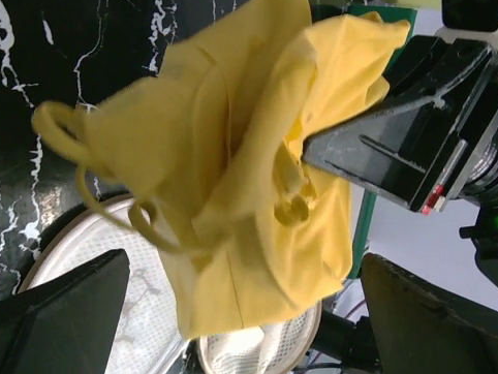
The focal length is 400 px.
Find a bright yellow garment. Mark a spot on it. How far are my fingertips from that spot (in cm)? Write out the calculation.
Where the fingertips would meet: at (245, 257), depth ≈ 14.9 cm
Bright yellow garment: at (201, 138), depth ≈ 13.3 cm
Ahead = object depth − fingertip depth = 13.3 − 14.9 = -1.6 cm
Right of the fingertips ≈ -1.4 cm
Down from the fingertips ≈ -4.1 cm
Straight-line distance = √(ahead² + right² + down²) = √((-1.6)² + (-1.4)² + (-4.1)²) = 4.6 cm
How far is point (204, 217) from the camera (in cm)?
13.2
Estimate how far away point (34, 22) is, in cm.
17.6
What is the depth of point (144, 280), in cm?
27.9
